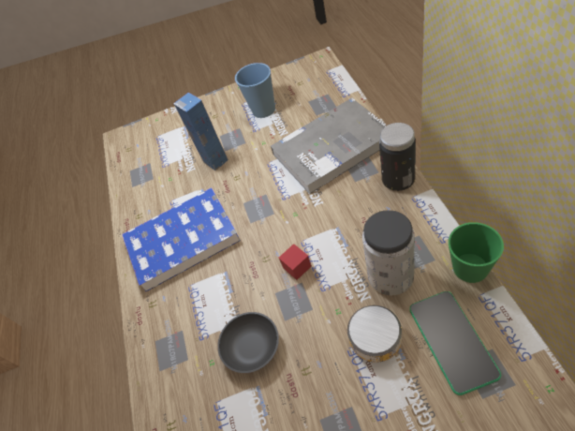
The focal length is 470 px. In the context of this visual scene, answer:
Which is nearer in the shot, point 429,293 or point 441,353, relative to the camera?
point 441,353

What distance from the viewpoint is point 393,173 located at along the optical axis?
2.910ft

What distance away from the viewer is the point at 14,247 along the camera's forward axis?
230.4 centimetres

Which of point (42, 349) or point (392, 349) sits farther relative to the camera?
point (42, 349)

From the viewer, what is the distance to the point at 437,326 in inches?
29.40

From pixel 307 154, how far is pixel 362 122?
0.143 meters

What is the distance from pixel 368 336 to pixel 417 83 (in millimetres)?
1958

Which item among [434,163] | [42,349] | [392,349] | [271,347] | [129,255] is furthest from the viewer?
[42,349]

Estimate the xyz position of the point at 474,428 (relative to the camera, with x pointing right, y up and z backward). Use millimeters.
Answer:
(262, -299, -659)

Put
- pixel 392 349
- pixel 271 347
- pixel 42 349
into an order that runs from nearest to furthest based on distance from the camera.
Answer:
pixel 392 349 < pixel 271 347 < pixel 42 349

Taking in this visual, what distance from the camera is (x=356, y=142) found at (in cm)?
99.3

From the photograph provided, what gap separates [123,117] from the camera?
9.045 ft

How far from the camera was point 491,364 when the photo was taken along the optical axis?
69.6 cm

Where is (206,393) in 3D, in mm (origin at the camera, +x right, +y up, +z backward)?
(-133, -291, -768)

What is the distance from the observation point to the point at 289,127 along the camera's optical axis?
1.106m

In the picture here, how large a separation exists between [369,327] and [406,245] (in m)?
0.147

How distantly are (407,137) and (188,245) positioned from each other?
462 millimetres

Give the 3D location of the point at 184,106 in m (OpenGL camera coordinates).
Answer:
(-0.208, 0.219, -0.943)

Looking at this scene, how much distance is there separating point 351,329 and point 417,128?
166.9 cm

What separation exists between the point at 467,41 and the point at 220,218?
738 mm

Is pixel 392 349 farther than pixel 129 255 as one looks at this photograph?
No

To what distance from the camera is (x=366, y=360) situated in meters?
0.740

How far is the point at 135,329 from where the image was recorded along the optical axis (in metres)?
0.867
